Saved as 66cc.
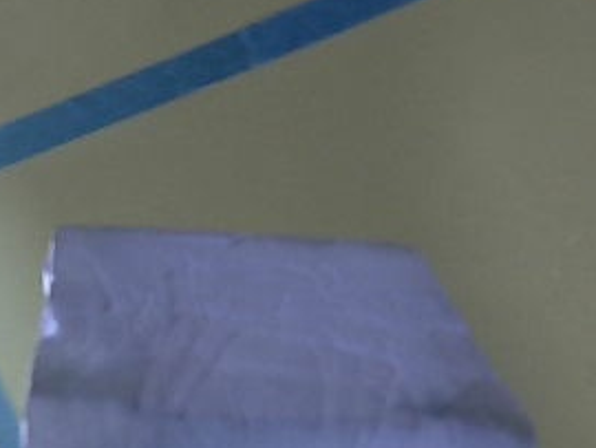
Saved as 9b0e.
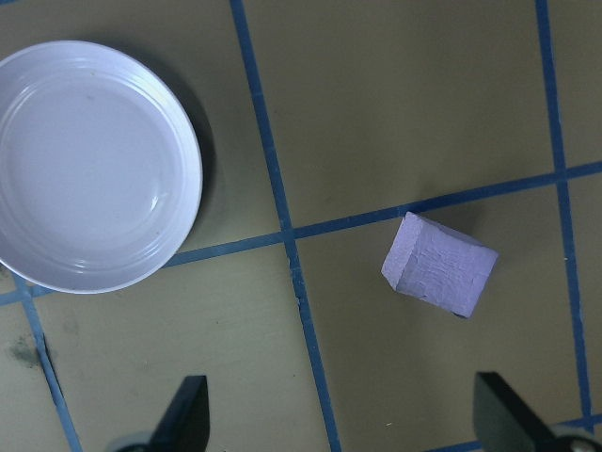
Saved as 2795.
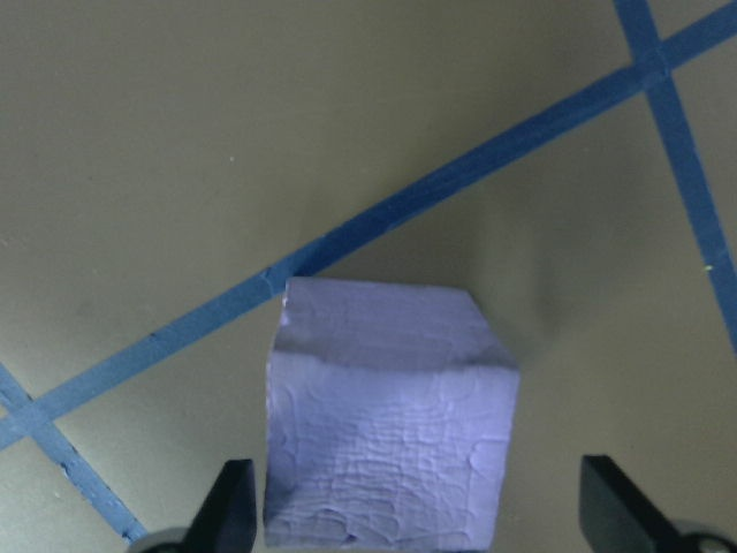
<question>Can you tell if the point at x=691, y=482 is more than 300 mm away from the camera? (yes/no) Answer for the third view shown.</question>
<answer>no</answer>
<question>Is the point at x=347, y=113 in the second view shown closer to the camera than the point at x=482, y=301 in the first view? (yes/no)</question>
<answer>no</answer>
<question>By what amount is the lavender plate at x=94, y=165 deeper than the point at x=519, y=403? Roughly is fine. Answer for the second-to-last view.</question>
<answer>239 mm</answer>
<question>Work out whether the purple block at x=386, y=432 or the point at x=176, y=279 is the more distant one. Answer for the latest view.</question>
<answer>the point at x=176, y=279</answer>
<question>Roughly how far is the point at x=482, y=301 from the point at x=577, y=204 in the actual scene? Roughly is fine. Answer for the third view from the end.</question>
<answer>33 mm</answer>
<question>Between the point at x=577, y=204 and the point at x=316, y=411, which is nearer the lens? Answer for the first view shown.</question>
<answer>the point at x=316, y=411</answer>
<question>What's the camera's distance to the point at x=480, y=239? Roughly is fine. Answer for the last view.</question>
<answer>181 mm</answer>
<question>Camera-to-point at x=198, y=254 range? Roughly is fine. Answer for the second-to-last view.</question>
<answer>377 mm</answer>
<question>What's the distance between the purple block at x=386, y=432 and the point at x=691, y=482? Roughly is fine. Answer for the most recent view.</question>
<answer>165 mm</answer>
